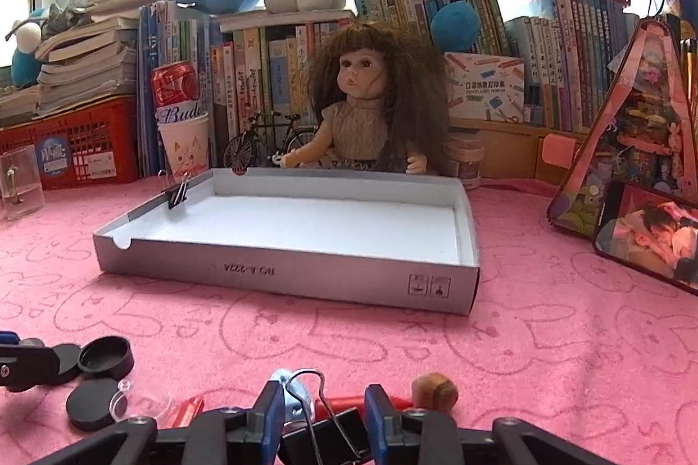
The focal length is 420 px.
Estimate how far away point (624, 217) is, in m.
0.331
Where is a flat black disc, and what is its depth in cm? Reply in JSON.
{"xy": [90, 409], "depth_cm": 18.5}
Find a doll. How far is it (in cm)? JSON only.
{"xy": [367, 108], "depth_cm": 49.3}
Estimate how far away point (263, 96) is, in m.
0.615
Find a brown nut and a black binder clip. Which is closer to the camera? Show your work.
Brown nut: pixel (435, 392), depth ≈ 19.0 cm
Black binder clip: pixel (325, 445), depth ≈ 13.1 cm
Compare the depths: 13.1 < 19.0
Closer to the camera: black binder clip
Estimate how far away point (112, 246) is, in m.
0.315
